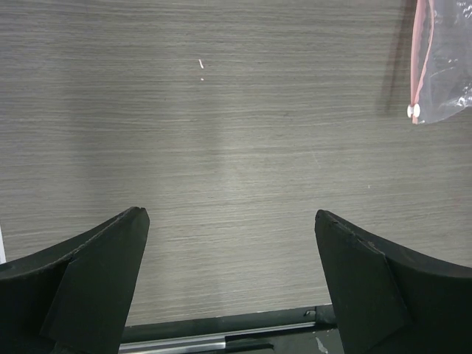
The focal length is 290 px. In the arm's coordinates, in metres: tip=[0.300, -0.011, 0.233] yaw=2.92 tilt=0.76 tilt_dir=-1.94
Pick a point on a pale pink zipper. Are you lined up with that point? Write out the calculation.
Pale pink zipper: at (417, 81)
Where the gripper would land, going straight down: (207, 172)
Offset right in the image ≈ 0.261 m
Offset up in the image ≈ 0.113 m
Image right, in the arm's axes = (cos(yaw), sin(yaw)) = (cos(2.92), sin(2.92)) = (-0.976, 0.220)
Image up, in the arm's axes = (-sin(yaw), cos(yaw)) = (-0.220, -0.976)
Move = offset right · image right + offset up · image up = 0.261 · (-0.976, 0.220) + 0.113 · (-0.220, -0.976) = (-0.280, -0.053) m
Target = tip + move = (0.300, -0.011) + (-0.280, -0.053) = (0.020, -0.064) m
Distance to move = √((-0.280)² + (-0.053)²) = 0.285 m
Lined up (within 0.02 m)? 0.285 ≥ 0.02, so no
